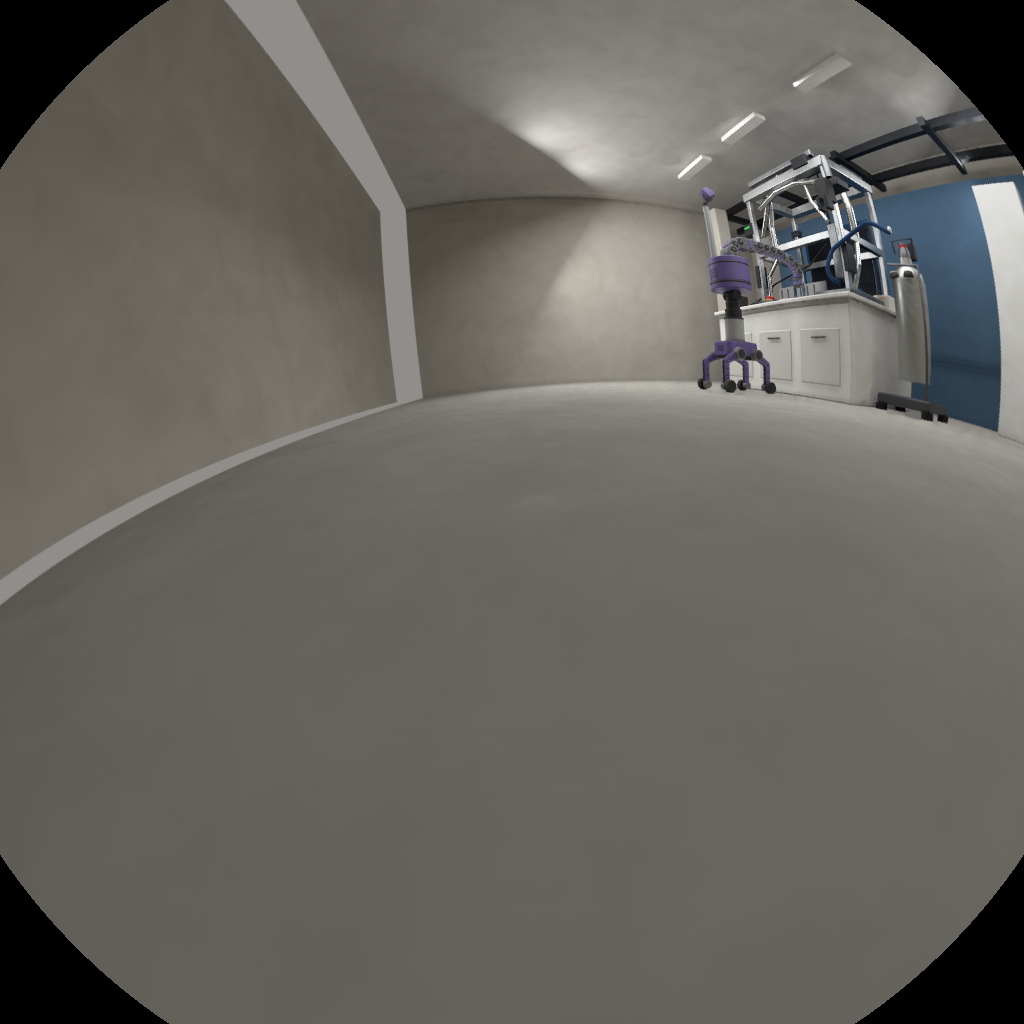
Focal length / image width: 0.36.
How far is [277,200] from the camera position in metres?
1.675

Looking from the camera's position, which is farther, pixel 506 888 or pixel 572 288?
pixel 572 288

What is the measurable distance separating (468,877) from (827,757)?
0.480 feet

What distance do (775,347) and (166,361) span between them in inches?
163.47

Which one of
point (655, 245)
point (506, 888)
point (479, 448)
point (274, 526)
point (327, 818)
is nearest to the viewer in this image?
point (506, 888)

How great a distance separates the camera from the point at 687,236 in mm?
4654

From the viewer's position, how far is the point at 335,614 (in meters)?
0.235

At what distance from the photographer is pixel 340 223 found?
114.47 inches

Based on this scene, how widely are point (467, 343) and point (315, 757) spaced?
5.754 metres

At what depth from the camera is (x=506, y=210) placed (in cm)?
445.0

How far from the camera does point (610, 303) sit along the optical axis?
508.3 cm

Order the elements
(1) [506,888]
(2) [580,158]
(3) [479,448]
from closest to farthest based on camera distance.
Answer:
(1) [506,888], (3) [479,448], (2) [580,158]

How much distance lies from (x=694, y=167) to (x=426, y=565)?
19.206 ft

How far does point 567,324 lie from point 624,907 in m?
5.991

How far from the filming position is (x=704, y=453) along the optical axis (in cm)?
57.6

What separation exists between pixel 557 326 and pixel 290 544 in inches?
224.18

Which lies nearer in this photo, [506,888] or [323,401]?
[506,888]

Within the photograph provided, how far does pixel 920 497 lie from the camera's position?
0.971 feet

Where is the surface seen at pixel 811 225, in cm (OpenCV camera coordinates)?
(437.3, -418.3, 296.4)

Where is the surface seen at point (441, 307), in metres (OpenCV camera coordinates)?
(-1.066, -3.091, 4.967)

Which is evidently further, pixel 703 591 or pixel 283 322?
pixel 283 322

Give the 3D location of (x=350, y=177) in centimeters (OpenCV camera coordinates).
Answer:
(-199.2, -412.5, 294.4)

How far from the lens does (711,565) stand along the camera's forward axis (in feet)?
0.815
